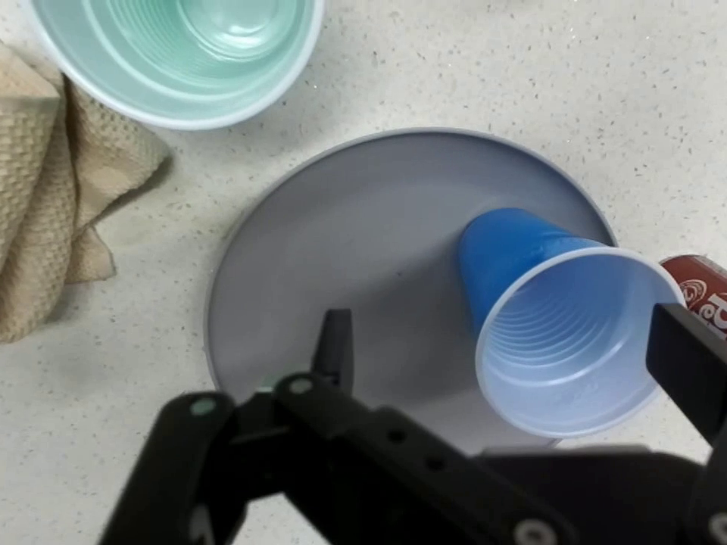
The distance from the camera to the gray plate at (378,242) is 33.3 cm.
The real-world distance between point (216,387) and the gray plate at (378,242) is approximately 13.7 cm.
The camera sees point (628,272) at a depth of 23.8 cm.
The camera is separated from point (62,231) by 29.8 cm.
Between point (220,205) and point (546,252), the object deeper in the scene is point (220,205).
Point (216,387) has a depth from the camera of 35.4 cm.
